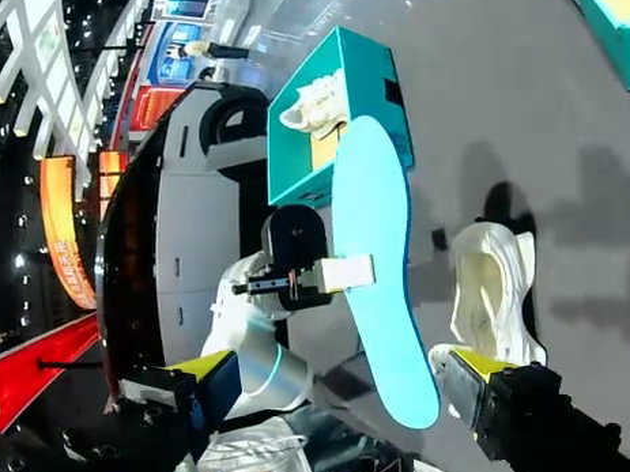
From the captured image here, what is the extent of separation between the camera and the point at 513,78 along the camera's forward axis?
12.02 inches

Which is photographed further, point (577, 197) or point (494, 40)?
point (494, 40)

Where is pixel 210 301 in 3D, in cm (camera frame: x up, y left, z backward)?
(-57.6, 95.7, -245.0)

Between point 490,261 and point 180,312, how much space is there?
8.205 ft

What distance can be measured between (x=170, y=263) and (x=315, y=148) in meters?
2.029

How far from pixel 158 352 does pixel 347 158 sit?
105.53 inches

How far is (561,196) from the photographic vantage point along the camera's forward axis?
0.872 ft

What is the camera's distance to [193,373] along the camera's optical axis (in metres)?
0.081

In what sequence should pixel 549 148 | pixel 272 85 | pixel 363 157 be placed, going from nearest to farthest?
pixel 363 157 < pixel 549 148 < pixel 272 85

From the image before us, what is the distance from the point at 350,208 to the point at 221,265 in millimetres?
2508

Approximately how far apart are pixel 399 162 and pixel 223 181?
268.9 centimetres

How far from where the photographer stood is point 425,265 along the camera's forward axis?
0.478m

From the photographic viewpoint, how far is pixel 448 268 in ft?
1.424

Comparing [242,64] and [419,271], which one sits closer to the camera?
[419,271]

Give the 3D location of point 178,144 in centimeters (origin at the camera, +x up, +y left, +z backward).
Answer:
(88.3, 132.4, -247.6)

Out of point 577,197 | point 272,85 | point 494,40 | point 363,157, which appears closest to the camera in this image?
point 363,157

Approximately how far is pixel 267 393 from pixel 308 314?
48.8 cm

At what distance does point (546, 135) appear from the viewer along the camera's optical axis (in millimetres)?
276

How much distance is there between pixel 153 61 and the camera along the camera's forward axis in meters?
5.255

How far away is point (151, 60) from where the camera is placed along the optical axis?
536.7cm

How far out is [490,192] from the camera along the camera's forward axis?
365 mm

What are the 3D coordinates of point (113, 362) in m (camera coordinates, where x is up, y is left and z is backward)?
(-1.101, 1.870, -1.968)
